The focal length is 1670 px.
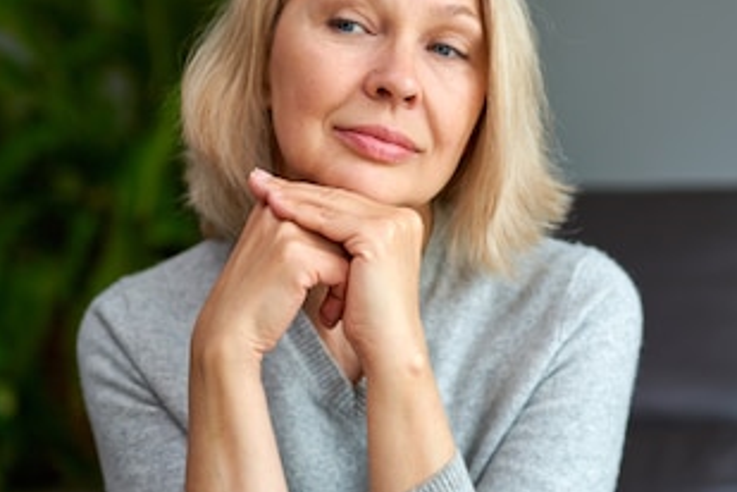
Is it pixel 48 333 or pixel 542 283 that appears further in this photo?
pixel 48 333

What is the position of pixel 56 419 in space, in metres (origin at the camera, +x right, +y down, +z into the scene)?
(-0.51, 0.28, 2.72)

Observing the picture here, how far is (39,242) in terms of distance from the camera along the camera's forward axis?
2.91 m

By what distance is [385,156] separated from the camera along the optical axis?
4.73ft

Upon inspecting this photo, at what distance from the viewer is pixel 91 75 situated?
111 inches

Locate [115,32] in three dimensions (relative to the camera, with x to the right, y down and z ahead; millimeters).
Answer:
(-422, -356, 2802)

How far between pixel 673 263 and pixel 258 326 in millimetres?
802

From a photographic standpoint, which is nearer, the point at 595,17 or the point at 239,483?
the point at 239,483

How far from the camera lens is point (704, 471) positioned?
6.13 ft

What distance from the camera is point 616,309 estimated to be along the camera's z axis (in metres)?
1.49

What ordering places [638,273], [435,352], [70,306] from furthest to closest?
[70,306] → [638,273] → [435,352]

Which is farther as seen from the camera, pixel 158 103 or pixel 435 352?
pixel 158 103

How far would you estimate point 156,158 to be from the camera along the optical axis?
255 cm

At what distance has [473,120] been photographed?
59.9 inches

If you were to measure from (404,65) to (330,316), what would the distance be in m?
0.22

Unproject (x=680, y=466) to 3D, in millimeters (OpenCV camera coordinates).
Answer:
(352, 248, 1872)

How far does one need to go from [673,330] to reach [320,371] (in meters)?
0.64

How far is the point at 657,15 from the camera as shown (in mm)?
2761

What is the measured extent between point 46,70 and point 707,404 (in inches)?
52.9

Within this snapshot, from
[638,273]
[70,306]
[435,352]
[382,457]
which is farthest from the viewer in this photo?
[70,306]

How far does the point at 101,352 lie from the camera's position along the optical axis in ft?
5.00

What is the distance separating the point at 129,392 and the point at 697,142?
148 centimetres

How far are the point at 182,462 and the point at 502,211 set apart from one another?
0.37 m
